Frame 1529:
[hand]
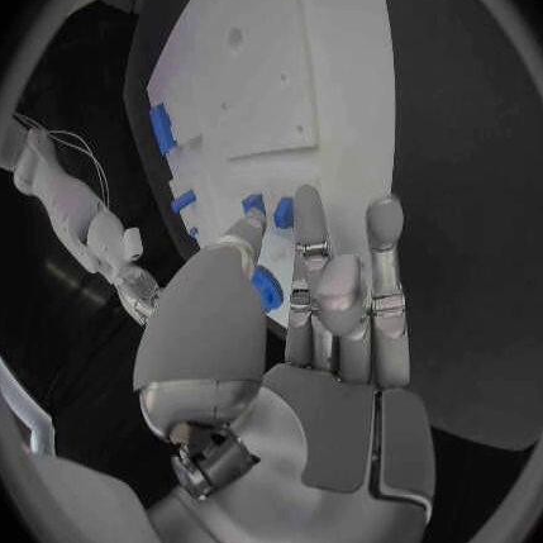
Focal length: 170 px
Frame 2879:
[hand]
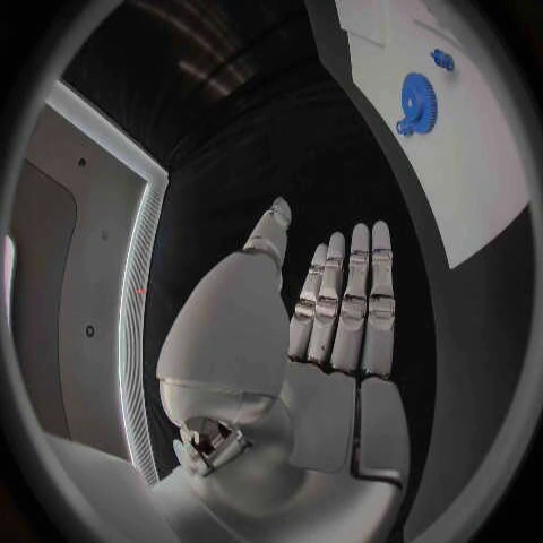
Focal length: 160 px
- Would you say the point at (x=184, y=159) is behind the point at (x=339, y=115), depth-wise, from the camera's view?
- Yes
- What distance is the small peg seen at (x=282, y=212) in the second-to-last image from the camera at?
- Approximately 13 cm.
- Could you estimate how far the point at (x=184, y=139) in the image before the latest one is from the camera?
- Depth: 19 cm.
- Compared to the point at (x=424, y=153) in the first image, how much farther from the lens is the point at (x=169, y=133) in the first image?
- I'd say 14 cm.
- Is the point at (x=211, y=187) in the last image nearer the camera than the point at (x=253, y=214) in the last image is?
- No
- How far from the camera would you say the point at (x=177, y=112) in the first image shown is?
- I'd estimate 17 cm.
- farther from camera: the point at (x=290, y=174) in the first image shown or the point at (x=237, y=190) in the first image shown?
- The point at (x=237, y=190) in the first image shown.
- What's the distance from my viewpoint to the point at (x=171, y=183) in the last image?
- Around 140 cm.
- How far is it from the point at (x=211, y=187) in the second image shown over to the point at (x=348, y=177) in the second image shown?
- approx 92 cm
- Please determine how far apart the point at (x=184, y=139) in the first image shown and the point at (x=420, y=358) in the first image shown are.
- About 36 cm, straight-line.
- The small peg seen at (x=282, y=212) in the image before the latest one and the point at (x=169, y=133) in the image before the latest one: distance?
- Roughly 22 cm in a straight line.
